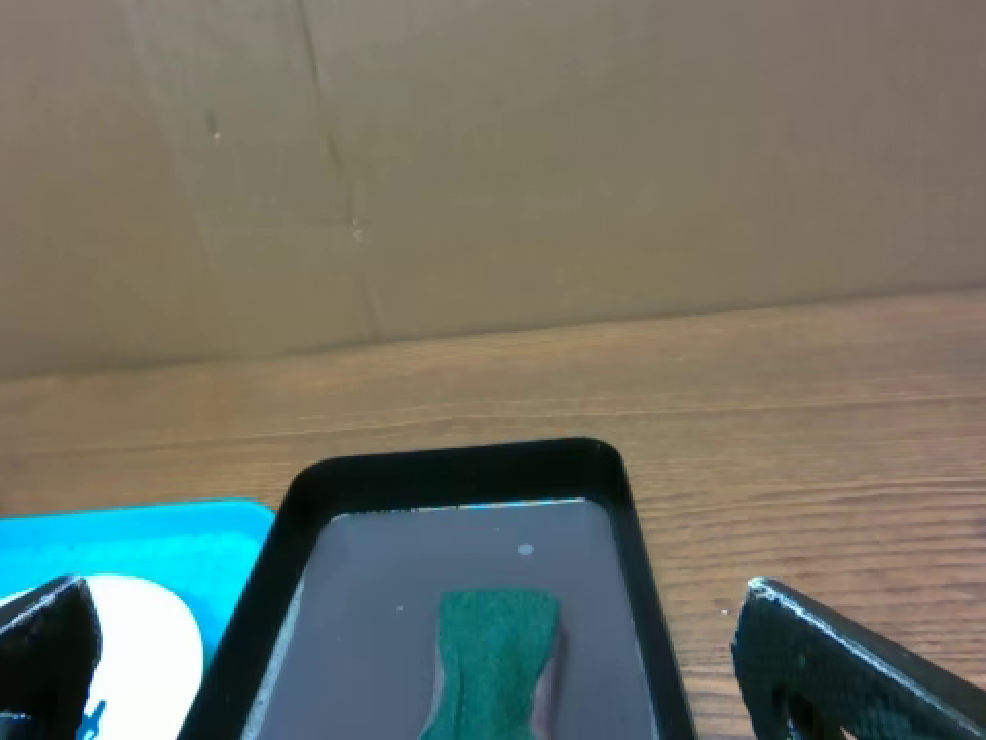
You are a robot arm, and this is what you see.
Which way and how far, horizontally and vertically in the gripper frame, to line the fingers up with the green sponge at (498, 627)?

0.035 meters to the right and 0.147 meters down

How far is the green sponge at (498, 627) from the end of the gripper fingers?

0.206 meters

